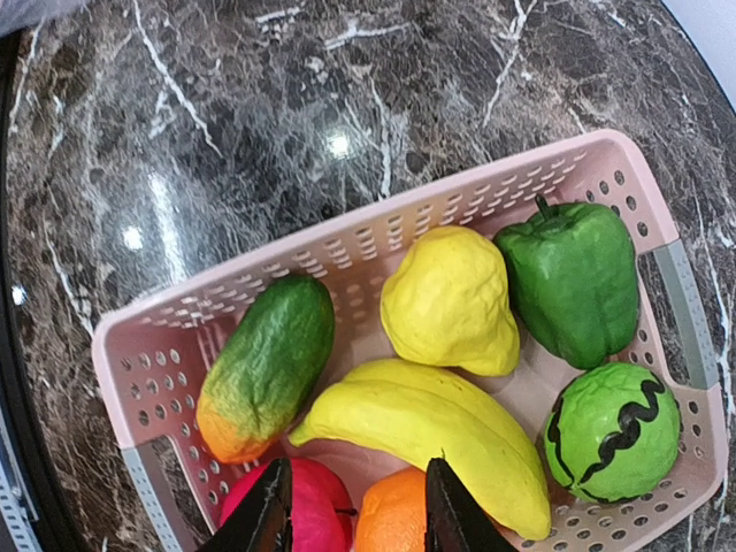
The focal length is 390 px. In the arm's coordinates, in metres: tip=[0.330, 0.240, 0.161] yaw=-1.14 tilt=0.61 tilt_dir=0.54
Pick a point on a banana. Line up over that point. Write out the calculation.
Banana: pixel (418, 413)
Going straight down, the gripper lands at: (372, 420)
Gap right in the image ≈ 0.020 m
Gap up in the image ≈ 0.003 m
Image right, in the arm's axes = (cos(yaw), sin(yaw)) = (cos(-1.14), sin(-1.14)) = (0.418, -0.909)
Image up, in the arm's axes = (-sin(yaw), cos(yaw)) = (0.909, 0.418)
Move = gap right * image right + gap up * image up = 0.020 * (0.418, -0.909) + 0.003 * (0.909, 0.418) = (0.011, -0.017) m
Goal = tip + move = (0.330, 0.240) + (0.011, -0.017) = (0.341, 0.223) m
Length of the move = sqrt(0.011^2 + (-0.017)^2) = 0.02025 m
Lined up before moving (within 0.02 m)? 0.02025 >= 0.02, so no
